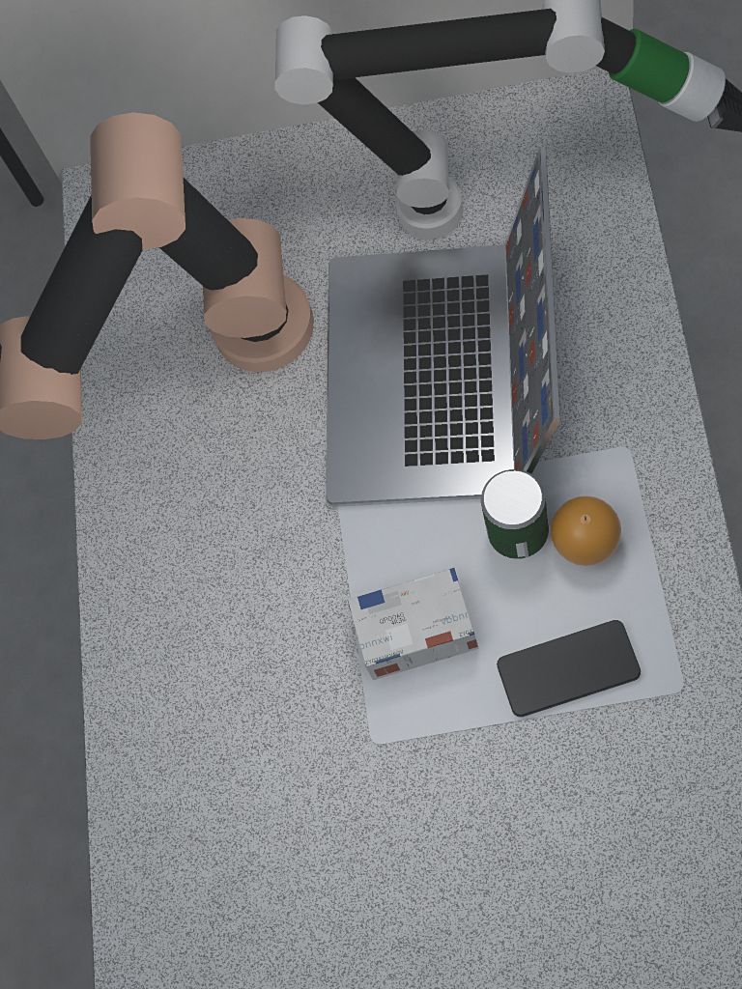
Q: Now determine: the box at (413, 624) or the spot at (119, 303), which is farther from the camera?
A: spot at (119, 303)
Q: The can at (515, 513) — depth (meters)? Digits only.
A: 1.72
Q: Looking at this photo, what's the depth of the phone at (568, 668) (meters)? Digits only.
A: 1.75
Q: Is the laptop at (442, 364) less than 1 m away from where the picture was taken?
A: No.
